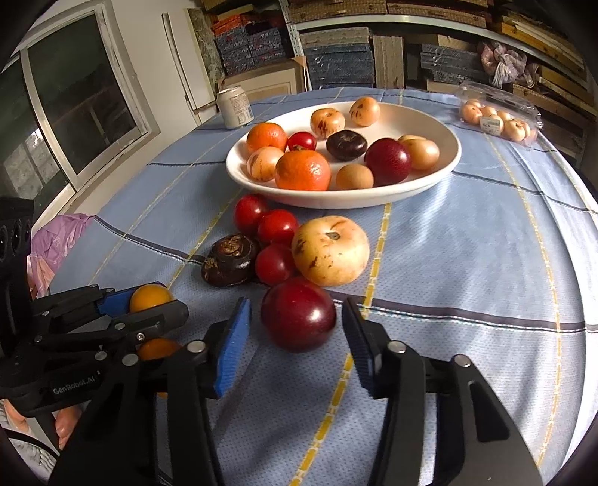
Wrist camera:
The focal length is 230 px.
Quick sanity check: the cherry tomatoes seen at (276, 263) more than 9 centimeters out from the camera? Yes
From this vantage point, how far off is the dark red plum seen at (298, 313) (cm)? Roughly 10 centimeters from the viewpoint.
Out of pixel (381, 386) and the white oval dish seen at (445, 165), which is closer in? pixel (381, 386)
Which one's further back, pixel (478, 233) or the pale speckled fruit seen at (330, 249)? Pixel (478, 233), by depth.
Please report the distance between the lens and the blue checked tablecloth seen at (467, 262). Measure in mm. About 129 millimeters from the camera.
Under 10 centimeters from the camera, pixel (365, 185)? No
